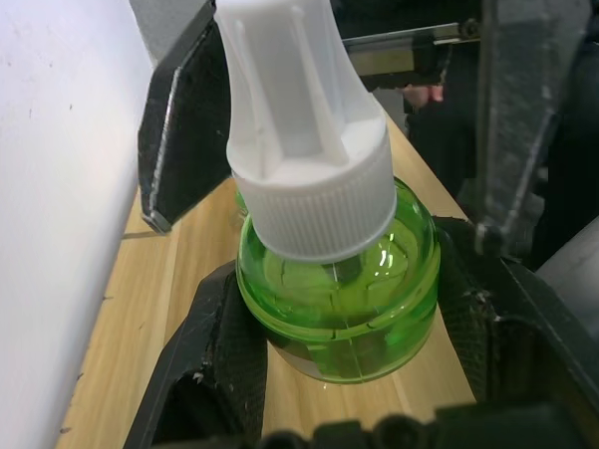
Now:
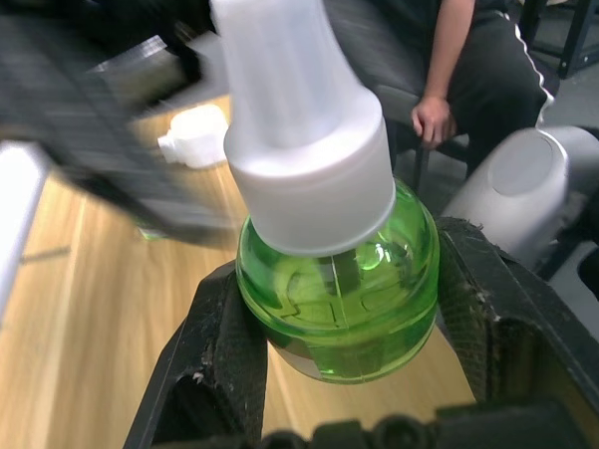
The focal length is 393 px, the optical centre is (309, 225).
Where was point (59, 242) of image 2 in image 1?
hidden
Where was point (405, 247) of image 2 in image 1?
moved
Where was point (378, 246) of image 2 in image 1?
moved
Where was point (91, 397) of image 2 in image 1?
hidden
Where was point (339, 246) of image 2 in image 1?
moved
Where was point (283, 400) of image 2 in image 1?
hidden
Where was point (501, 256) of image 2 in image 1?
on the gripper
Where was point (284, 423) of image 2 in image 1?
hidden
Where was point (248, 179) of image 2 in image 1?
moved
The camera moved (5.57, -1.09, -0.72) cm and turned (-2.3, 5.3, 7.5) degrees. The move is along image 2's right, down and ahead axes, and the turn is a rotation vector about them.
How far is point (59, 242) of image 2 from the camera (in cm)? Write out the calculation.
In image 1: hidden, so can't triangulate
Depth by eye: about 34.6 cm
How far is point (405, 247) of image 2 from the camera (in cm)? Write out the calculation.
In image 1: it moved, so can't triangulate
Depth by eye: about 7.2 cm
